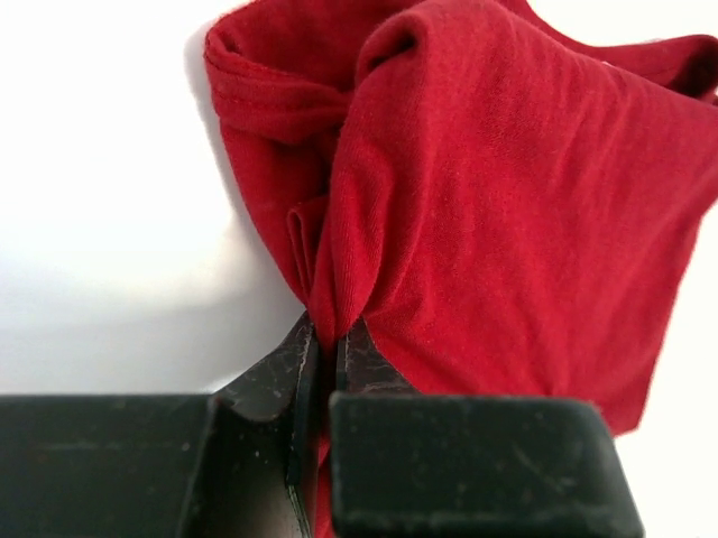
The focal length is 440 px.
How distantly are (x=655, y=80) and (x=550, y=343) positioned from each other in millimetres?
141

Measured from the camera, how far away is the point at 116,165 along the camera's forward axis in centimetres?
11.1

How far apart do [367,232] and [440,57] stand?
57mm

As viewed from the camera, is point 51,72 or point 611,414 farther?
point 611,414

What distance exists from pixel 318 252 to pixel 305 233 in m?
0.01

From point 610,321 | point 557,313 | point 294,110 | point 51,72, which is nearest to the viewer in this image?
point 51,72

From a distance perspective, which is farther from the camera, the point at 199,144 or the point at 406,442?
the point at 199,144

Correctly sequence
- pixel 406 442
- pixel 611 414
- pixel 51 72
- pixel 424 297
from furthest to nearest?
1. pixel 611 414
2. pixel 424 297
3. pixel 51 72
4. pixel 406 442

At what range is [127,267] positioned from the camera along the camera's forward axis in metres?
0.12

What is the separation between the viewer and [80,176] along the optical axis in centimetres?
10.8

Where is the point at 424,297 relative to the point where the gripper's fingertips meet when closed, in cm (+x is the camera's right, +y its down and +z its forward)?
(3.1, -0.8, 0.6)

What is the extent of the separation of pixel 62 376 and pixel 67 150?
0.06m

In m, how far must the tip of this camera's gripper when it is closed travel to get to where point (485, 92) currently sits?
0.09

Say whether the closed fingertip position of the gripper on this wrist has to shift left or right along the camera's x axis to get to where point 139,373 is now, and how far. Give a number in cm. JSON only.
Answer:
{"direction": "left", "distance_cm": 5.7}

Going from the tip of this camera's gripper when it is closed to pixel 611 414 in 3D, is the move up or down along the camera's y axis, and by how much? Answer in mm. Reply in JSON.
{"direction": "down", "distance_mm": 68}

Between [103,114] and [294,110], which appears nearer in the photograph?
[103,114]

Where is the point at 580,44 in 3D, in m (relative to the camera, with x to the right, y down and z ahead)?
(0.100, -0.100, 0.190)

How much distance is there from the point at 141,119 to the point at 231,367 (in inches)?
3.09

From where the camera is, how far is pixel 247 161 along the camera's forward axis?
0.13 meters

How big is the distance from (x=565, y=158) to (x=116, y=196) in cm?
16.9

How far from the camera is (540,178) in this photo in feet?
0.59

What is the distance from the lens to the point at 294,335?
4.64 inches

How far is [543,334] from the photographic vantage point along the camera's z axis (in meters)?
0.21

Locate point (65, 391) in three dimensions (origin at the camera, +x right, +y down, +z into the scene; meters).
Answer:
(-0.078, 0.033, 0.120)

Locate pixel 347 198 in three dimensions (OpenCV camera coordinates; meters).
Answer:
(-0.001, -0.020, 0.121)

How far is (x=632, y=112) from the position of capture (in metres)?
0.20

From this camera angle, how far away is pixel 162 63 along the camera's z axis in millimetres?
112
